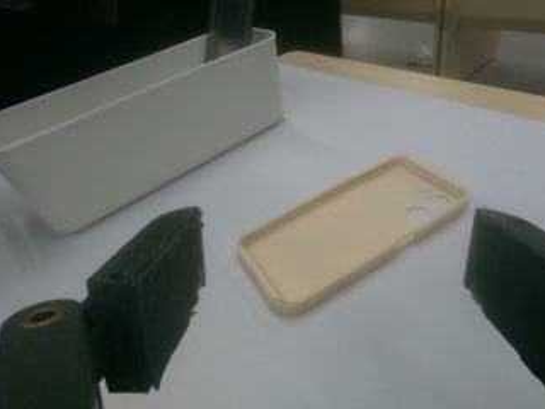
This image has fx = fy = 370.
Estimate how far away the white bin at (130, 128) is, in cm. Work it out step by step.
Actual size ≈ 26.1 cm
Opposite edges: (10, 184), (274, 49)
Size in the image = √((274 - 10)² + (184 - 49)²) = 297 px
Distance = focal length × actual size / size in the image = 370 × 26.1 / 297 = 32.5 cm
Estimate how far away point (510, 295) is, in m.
0.083
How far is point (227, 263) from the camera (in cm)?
27.7
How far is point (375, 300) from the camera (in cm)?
23.3
